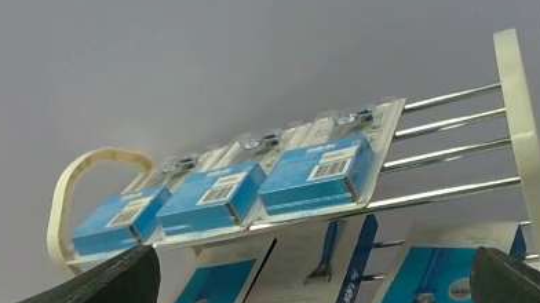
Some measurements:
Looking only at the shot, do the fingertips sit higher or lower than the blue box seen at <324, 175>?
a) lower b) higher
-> a
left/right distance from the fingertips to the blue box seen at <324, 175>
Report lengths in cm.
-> 1.1 cm right
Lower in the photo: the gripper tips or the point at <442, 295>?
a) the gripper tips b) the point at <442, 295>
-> b
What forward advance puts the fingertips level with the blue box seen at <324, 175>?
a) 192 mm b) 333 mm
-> a
